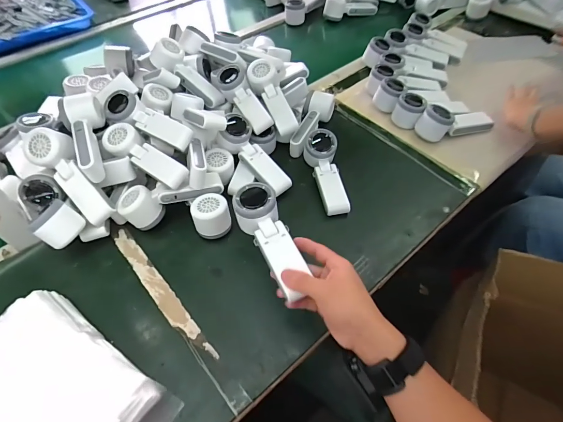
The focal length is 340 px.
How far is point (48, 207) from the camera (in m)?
0.485
